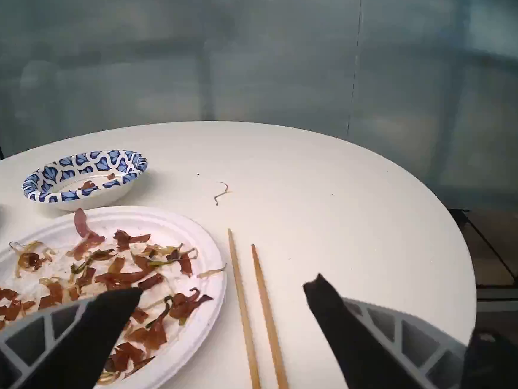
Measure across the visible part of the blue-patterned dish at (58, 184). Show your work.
True size: about 16.7 cm
Edge pixels: (23, 192), (146, 169)
Size in the image = sqrt((146 - 23)^2 + (192 - 169)^2) = 125 px
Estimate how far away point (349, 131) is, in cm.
85.2
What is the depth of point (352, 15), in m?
0.690
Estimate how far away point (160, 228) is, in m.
0.325
